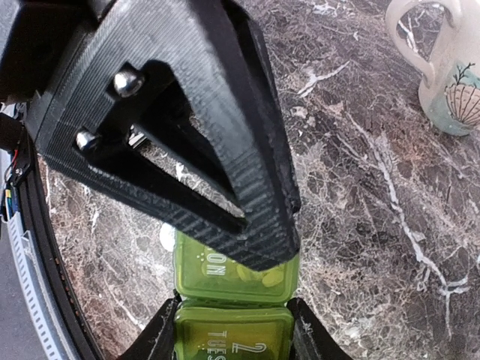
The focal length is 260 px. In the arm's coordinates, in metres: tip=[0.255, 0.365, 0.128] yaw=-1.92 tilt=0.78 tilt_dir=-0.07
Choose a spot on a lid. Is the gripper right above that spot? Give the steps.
Lid: at (205, 274)
Going straight down, the gripper lands at: (233, 310)
Error right in the picture ≈ -0.005 m
Error up in the picture ≈ 0.016 m
Picture right, in the arm's axes = (cos(yaw), sin(yaw)) = (cos(-1.92), sin(-1.92)) = (-0.342, -0.940)
Picture up, in the arm's axes = (-sin(yaw), cos(yaw)) = (0.940, -0.342)
Move = error right × picture right + error up × picture up = -0.005 × (-0.342, -0.940) + 0.016 × (0.940, -0.342) = (0.017, -0.001) m
Target = tip + move = (0.255, 0.365) + (0.017, -0.001) = (0.272, 0.364) m
Length of the move = √(0.017² + (-0.001)²) = 0.017 m
Lined up (within 0.02 m)? 0.017 < 0.02, so yes
